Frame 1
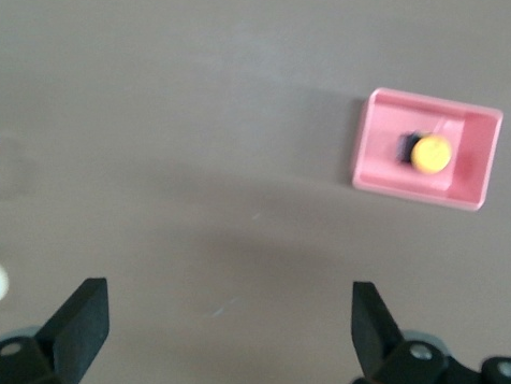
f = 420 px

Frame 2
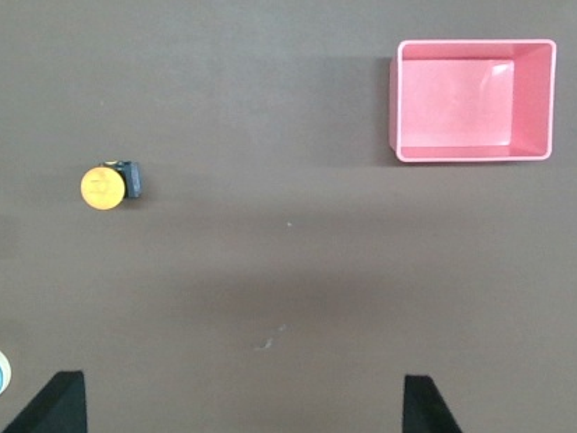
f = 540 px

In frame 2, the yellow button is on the left.
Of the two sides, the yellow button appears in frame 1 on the right.
